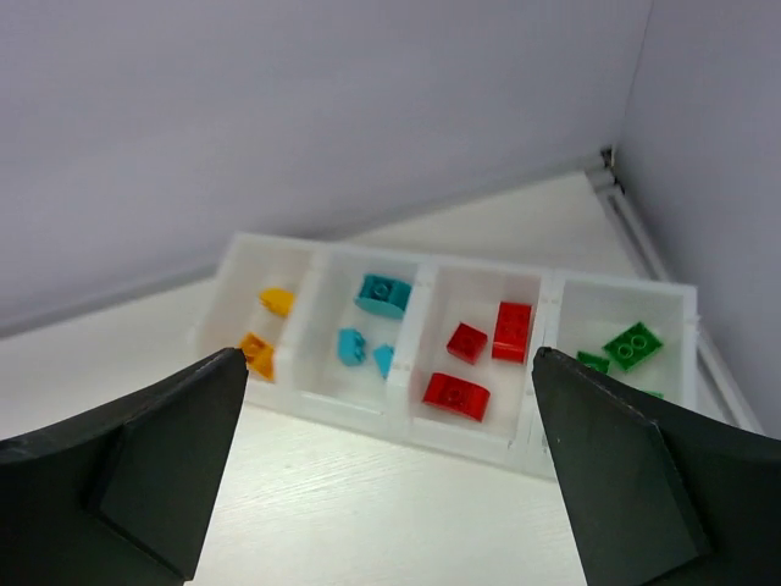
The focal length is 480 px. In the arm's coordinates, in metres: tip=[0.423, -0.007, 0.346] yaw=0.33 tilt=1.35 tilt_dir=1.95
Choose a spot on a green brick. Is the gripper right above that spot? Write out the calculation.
Green brick: at (636, 344)
Going straight down, the gripper lands at: (468, 485)
Offset right in the image ≈ 0.169 m
Offset up in the image ≈ 0.121 m
Image right, in the arm's axes = (cos(yaw), sin(yaw)) = (cos(0.33), sin(0.33)) = (0.946, 0.324)
Image up, in the arm's axes = (-sin(yaw), cos(yaw)) = (-0.324, 0.946)
Move = offset right · image right + offset up · image up = 0.169 · (0.946, 0.324) + 0.121 · (-0.324, 0.946) = (0.121, 0.169) m
New position = tip + move = (0.423, -0.007) + (0.121, 0.169) = (0.544, 0.162) m
Distance to move = √(0.121² + 0.169²) = 0.208 m
Lined up (within 0.02 m)? 0.208 ≥ 0.02, so no
